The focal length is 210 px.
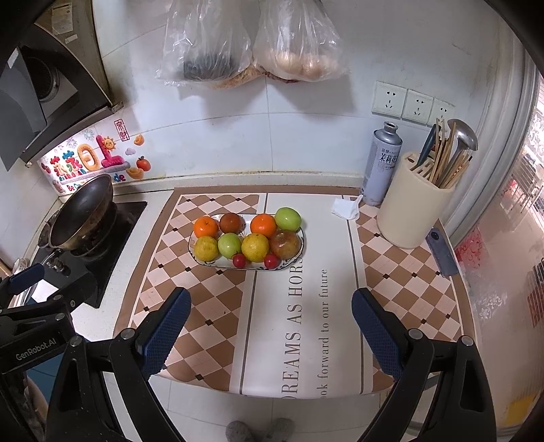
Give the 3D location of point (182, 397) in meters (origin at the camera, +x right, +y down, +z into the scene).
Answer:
(-0.505, 0.954, 0.835)

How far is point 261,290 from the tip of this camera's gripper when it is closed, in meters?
0.33

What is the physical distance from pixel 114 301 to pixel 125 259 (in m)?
0.14

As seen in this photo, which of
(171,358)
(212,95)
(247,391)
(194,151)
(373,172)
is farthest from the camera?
(194,151)

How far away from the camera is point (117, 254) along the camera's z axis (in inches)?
20.24

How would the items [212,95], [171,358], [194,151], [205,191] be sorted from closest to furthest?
1. [171,358]
2. [212,95]
3. [194,151]
4. [205,191]

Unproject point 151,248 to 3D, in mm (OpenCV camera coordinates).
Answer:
(-337, 50, 528)

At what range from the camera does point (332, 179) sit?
2.033 feet

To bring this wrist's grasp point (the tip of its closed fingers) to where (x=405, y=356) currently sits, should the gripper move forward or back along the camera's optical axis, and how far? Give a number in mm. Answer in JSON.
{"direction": "back", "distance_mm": 69}

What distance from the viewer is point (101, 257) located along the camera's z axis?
1.673 ft

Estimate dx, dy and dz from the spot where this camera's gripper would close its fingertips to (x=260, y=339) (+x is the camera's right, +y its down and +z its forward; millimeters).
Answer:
(-20, 176, 244)

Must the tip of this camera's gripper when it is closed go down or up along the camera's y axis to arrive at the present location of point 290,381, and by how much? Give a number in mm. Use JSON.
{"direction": "down", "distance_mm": 241}

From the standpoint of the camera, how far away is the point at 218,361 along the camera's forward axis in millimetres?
345

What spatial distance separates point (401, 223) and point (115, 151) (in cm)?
92.0

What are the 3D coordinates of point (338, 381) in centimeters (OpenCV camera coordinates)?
(12.7, 28.3, 30.4)

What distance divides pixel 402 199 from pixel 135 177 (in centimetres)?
86.5

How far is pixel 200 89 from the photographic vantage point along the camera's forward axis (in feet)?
1.39

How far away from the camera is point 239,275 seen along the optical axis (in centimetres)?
46.7

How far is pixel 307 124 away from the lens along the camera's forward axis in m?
0.50

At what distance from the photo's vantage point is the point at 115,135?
512mm

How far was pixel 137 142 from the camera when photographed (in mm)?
544

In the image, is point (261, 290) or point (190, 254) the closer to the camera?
point (261, 290)

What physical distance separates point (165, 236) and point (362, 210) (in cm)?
57.7

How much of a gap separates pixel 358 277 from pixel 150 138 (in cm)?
71.1

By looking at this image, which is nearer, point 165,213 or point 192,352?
point 192,352

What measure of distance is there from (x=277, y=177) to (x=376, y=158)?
0.987 ft

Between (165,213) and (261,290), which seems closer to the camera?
(261,290)
